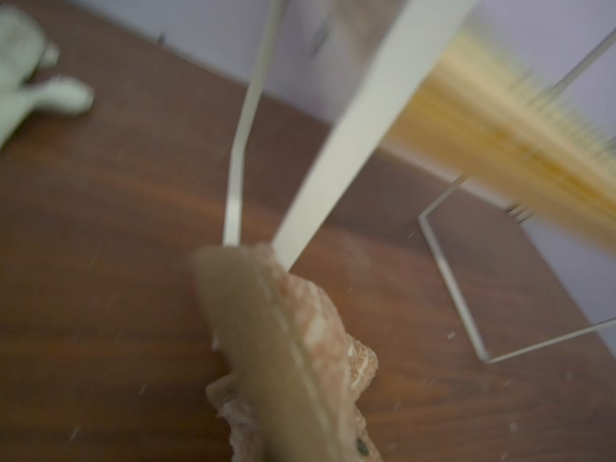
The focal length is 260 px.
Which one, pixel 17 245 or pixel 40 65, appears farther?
pixel 40 65

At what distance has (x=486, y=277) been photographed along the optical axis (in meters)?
0.38

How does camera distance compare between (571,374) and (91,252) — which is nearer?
(91,252)

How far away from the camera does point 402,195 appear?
40.4cm

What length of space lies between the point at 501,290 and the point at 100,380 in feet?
1.52

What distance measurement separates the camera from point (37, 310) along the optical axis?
0.14 metres

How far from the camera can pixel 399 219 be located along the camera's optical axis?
359mm

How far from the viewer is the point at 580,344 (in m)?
0.40

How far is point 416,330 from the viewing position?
0.841 ft

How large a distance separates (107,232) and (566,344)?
58.0cm

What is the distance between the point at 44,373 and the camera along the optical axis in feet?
0.40

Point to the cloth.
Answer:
(330, 320)

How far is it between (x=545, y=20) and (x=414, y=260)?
0.41m

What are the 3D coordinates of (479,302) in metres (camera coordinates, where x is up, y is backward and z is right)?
(-0.087, -0.336, 0.221)

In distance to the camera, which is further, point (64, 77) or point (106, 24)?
point (106, 24)

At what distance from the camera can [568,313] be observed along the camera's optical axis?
17.52 inches

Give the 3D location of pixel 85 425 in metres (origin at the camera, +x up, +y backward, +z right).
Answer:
(-0.088, -0.119, -0.108)

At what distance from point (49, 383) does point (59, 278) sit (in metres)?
0.05
